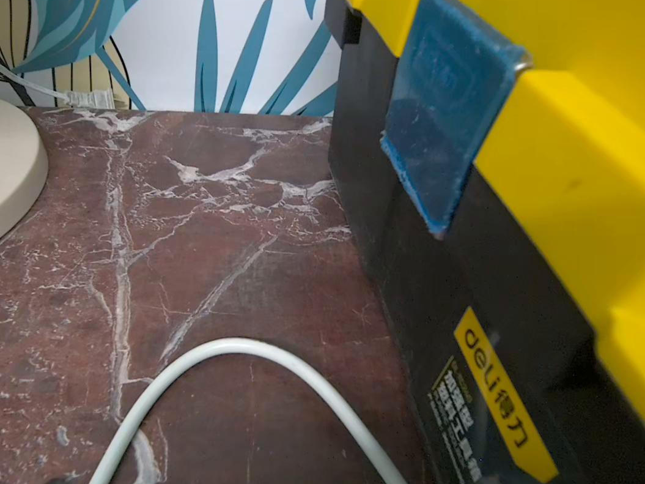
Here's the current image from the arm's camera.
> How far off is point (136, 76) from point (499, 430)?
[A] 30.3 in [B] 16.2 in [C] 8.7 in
[B] 16.2 in
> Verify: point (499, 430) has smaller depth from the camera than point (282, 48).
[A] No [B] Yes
[B] Yes
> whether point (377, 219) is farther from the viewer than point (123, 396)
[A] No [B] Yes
[B] Yes
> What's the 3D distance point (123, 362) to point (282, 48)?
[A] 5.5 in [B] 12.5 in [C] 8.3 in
[B] 12.5 in
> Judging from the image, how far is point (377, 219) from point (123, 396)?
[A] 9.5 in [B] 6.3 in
[B] 6.3 in
